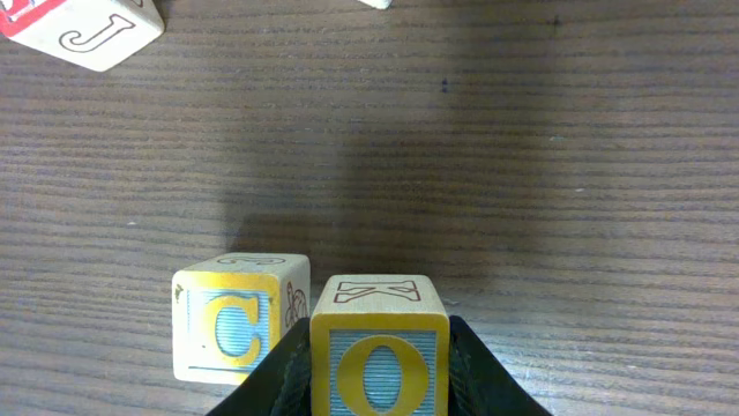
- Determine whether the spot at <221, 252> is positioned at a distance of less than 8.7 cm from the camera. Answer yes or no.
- No
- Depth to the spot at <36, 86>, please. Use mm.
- Maybe 132 mm.
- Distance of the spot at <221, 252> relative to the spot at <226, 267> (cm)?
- Around 2.9 cm, point to point.
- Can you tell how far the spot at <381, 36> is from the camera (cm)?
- That's 12.0 cm.
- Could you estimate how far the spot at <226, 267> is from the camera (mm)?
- The spot at <226, 267> sits about 102 mm away.
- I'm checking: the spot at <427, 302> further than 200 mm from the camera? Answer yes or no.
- No
